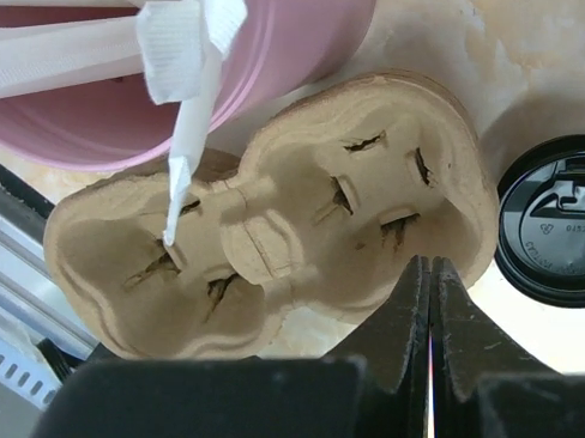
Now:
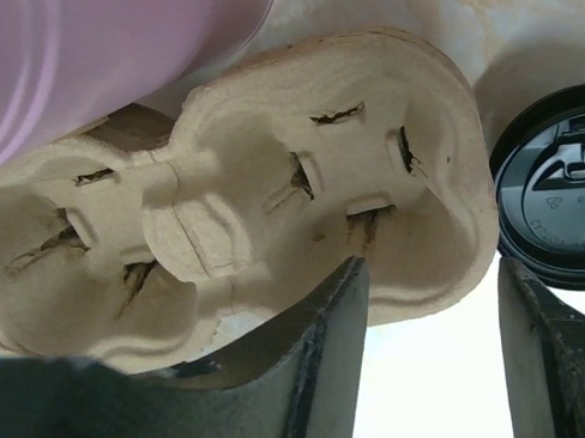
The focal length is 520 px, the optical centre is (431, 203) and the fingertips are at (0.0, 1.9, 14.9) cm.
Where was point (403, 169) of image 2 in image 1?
[422, 182]
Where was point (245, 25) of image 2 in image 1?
[337, 59]
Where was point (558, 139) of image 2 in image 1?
[555, 175]
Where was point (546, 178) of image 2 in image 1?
[541, 207]
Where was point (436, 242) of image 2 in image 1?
[452, 240]
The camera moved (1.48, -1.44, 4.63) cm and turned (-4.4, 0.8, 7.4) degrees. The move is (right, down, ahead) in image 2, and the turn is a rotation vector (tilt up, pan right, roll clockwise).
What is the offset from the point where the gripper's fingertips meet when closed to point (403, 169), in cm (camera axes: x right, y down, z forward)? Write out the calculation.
Match in image 1: (422, 182)
Lens distortion: small
Corrected for the turn = (422, 182) rotated by (4.4, -0.8, -7.4) degrees = (409, 144)
Shift in y = 144 - 169 = -25 px
Pixels from centre = 144 - 203 = -59 px
Depth = (focal length × move down - pixels from centre × move ahead) / shift = (520 × (-1.44) - (-59) × 4.63) / (-25) = (-748.8 - (-273.17)) / (-25) = -475.63 / (-25) = 19.0 cm
Right of the camera = (x - centre x) × depth / focal length = (403 - 431) × 19.0 / 520 = -1.0 cm
Down from the camera = (y - centre y) × depth / focal length = (169 - 203) × 19.0 / 520 = -1.2 cm
From the fingertips = (right, down, depth) - fingertips = (-1.0, -1.2, 19.0) - (0.0, 1.9, 14.9) = (-1.0, -3.1, 4.1) cm
Is that point where the fingertips would close? no
